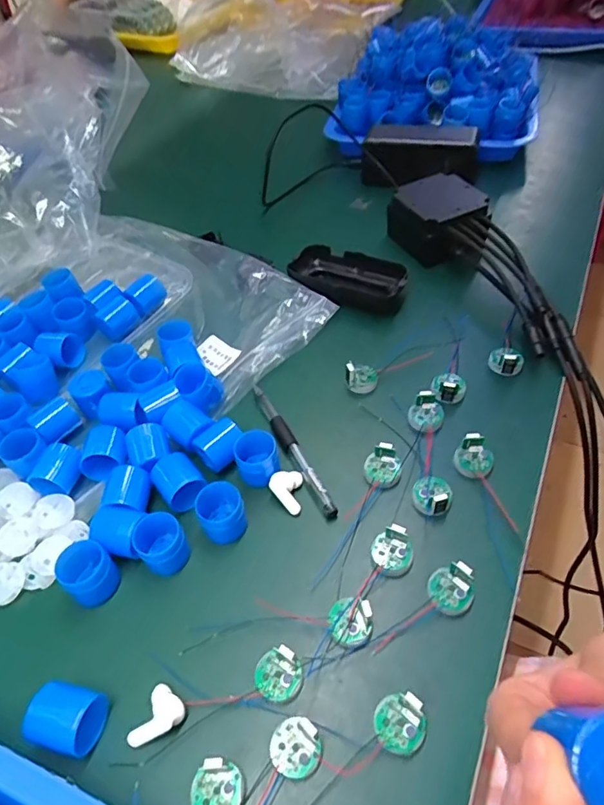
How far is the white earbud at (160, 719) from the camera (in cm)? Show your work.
Edges: (169, 686), (133, 749)
Physical span ≈ 3.8 cm
Span in the image = √((169 - 133)² + (749 - 686)²) = 73 px
Focal length ≈ 520 px
Distance from the camera = focal length × physical span / span in the image = 520 × 3.8 / 73 = 27.1 cm
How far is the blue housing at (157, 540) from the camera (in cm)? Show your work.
Edges: (160, 512), (160, 576)
Physical span ≈ 4.1 cm
Span in the image = 576 - 512 = 64 px
Distance from the camera = focal length × physical span / span in the image = 520 × 4.1 / 64 = 33.3 cm
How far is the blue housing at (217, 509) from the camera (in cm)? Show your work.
Edges: (220, 481), (220, 545)
Physical span ≈ 4.2 cm
Span in the image = 545 - 481 = 64 px
Distance from the camera = focal length × physical span / span in the image = 520 × 4.2 / 64 = 34.1 cm
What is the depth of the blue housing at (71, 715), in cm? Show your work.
Edges: (28, 705), (103, 731)
Physical span ≈ 4.1 cm
Span in the image = √((103 - 28)² + (731 - 705)²) = 79 px
Distance from the camera = focal length × physical span / span in the image = 520 × 4.1 / 79 = 27.0 cm
